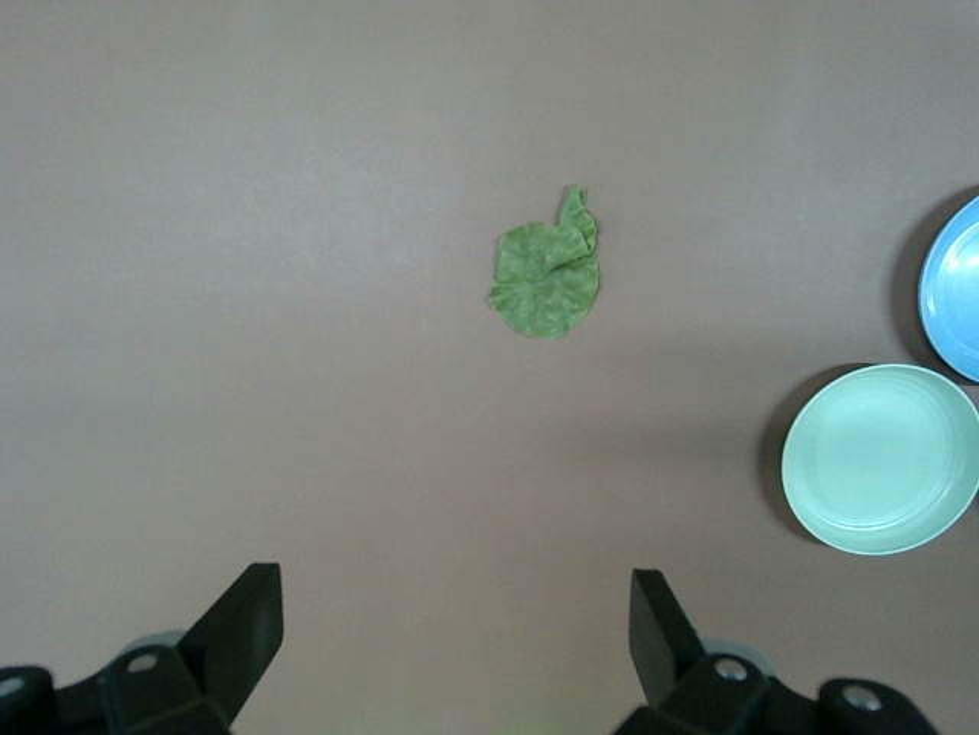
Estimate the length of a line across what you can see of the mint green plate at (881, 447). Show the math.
True span ≈ 19.6 cm
Opposite edges: (880, 365), (880, 553)
Span in pixels = 553 − 365 = 188 px
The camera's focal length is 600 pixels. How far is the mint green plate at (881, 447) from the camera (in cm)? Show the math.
Depth = focal length × true span / span in pixels = 600 × 19.6 / 188 = 62.6 cm
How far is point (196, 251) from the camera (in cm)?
60.1
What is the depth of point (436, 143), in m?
0.576
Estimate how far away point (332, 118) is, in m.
0.575
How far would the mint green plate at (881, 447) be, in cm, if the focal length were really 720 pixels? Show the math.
Depth = focal length × true span / span in pixels = 720 × 19.6 / 188 = 75.1 cm
